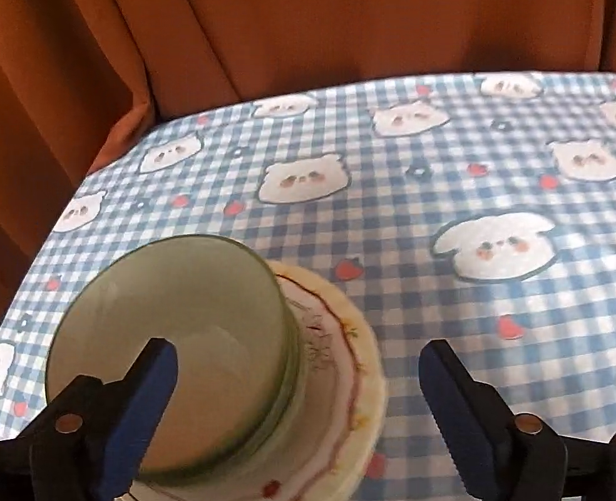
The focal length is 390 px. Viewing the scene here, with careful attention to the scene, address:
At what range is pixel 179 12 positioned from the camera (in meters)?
0.43

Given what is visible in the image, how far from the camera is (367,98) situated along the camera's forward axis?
506 millimetres

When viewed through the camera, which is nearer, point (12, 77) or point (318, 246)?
point (318, 246)

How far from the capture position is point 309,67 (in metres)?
0.52

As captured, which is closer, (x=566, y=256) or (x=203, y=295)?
(x=203, y=295)

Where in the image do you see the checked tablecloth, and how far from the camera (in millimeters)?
(581,316), 241 millimeters

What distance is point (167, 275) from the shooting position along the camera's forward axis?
19.3cm

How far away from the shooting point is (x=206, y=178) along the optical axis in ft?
1.49

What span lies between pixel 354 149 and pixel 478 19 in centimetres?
27.6

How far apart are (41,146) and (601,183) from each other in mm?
812

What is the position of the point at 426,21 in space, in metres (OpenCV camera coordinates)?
(0.164, -0.311, 0.443)

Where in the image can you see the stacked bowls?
[215,347]

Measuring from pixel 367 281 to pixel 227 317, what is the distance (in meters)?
0.16

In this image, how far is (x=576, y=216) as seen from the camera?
0.991 feet

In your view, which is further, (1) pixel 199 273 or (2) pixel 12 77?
(2) pixel 12 77

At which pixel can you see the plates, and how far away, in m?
(331,479), 0.176 m

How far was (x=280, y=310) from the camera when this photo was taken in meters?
0.15

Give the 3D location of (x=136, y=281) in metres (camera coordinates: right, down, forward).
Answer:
(-0.092, 0.017, 0.192)

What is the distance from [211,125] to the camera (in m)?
0.54

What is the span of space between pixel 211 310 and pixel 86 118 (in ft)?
1.90
